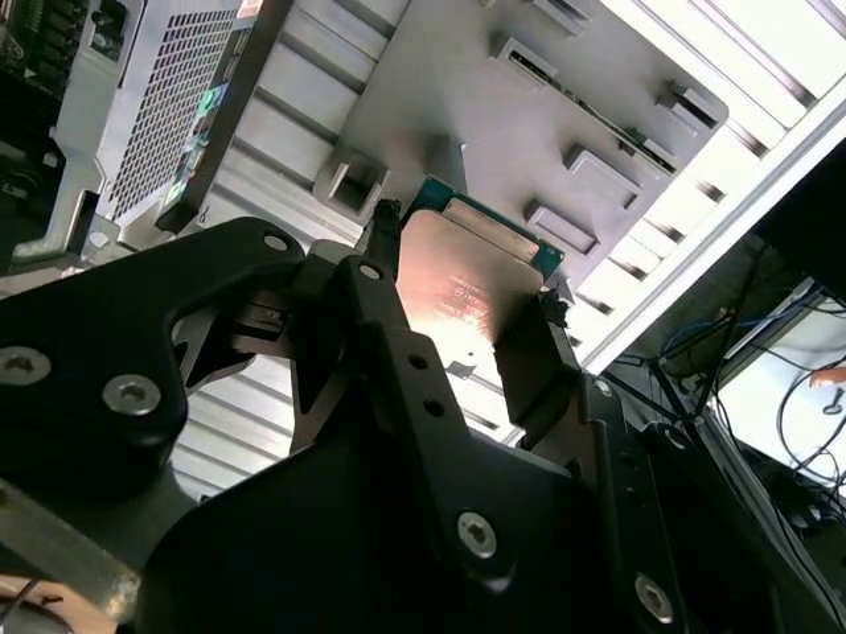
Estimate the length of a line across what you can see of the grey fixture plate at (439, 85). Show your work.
Physical size ≈ 21.6 cm
Edge pixels: (390, 44), (662, 192)
Apparent size = √((662 - 390)² + (192 - 44)²) = 310 px
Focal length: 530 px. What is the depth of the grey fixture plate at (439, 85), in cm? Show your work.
Distance from the camera = focal length × physical size / apparent size = 530 × 21.6 / 310 = 36.9 cm
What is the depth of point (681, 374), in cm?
149.8
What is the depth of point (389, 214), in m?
0.139
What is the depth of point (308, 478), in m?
0.067
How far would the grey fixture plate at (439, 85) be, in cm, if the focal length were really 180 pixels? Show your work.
Distance from the camera = focal length × physical size / apparent size = 180 × 21.6 / 310 = 12.5 cm
